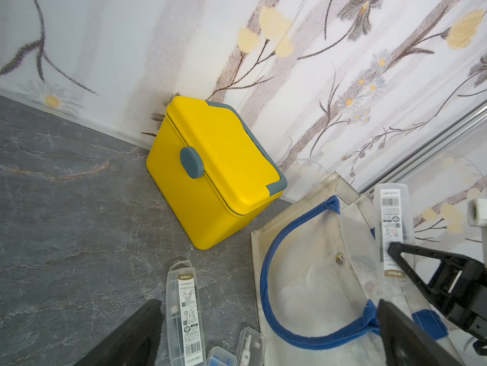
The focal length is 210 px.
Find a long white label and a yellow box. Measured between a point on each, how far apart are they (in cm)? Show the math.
Long white label: at (191, 333), depth ≈ 28.8 cm
Yellow box: at (218, 178), depth ≈ 30.9 cm
Difference in the image plane ≈ 19.9 cm
Depth difference = 30.9 - 28.8 = 2.1 cm
Total distance = sqrt(difference in the image plane^2 + depth difference^2) = sqrt(19.9^2 + 2.1^2) = 20.0 cm
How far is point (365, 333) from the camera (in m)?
0.213
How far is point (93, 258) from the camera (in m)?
0.278
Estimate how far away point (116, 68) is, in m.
0.365
